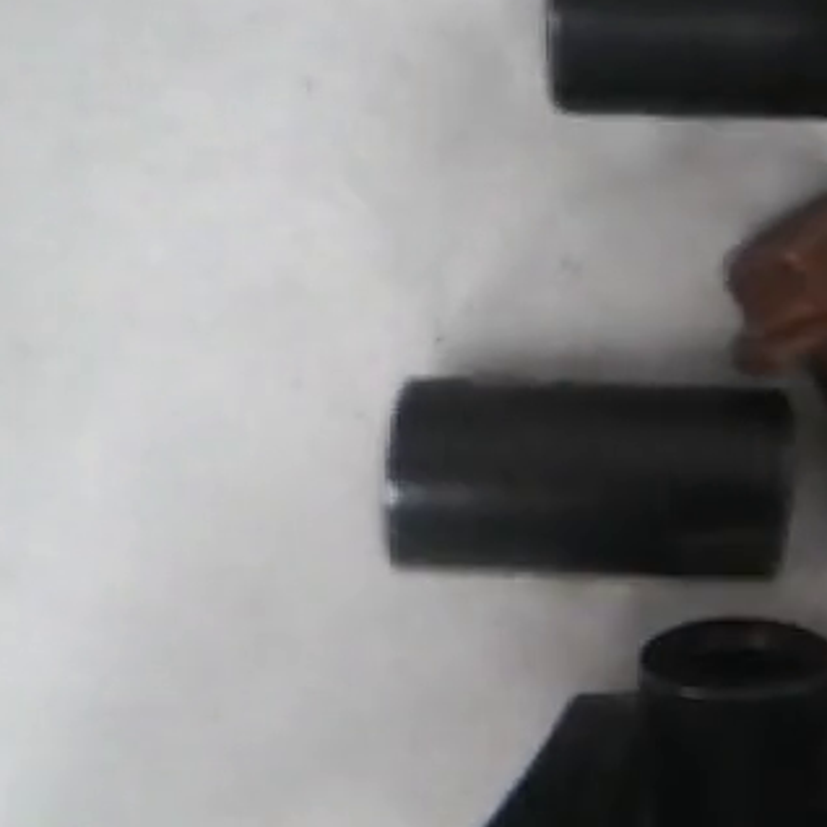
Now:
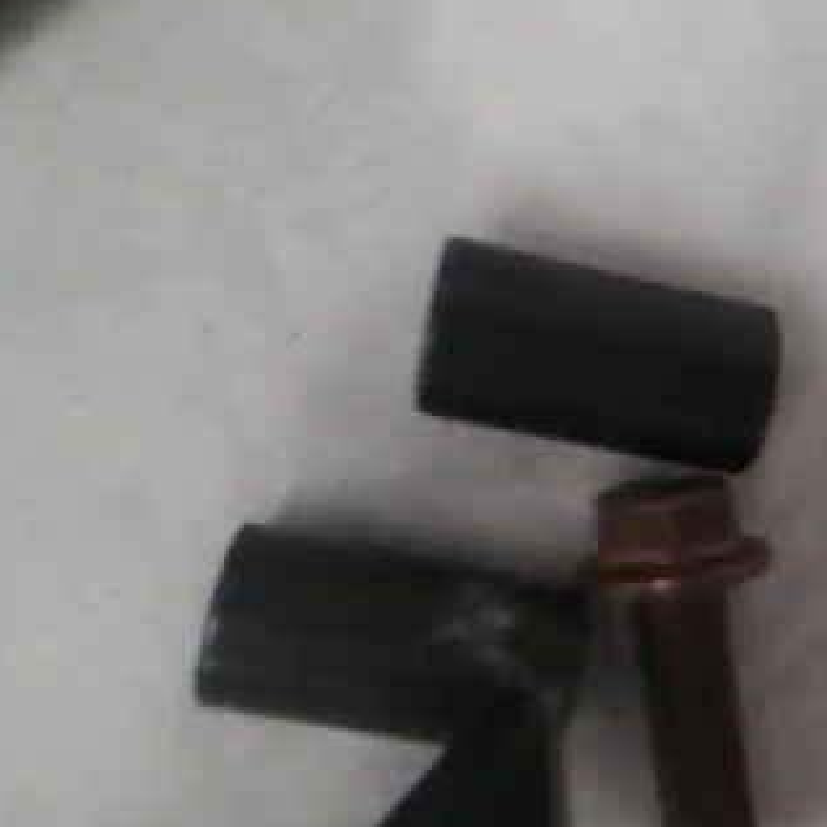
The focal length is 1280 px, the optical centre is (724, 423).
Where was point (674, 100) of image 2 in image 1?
out of view
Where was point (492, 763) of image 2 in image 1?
on the gripper
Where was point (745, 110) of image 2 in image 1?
out of view
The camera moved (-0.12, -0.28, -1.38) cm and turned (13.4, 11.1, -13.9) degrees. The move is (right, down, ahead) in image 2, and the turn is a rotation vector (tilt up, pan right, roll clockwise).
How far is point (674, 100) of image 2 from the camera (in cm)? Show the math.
Match in image 1: out of view, so can't triangulate
Depth by eye ≈ 13.0 cm
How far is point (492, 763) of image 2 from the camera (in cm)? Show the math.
Match in image 1: it moves with the camera, so can't triangulate
Depth by eye ≈ 9.8 cm
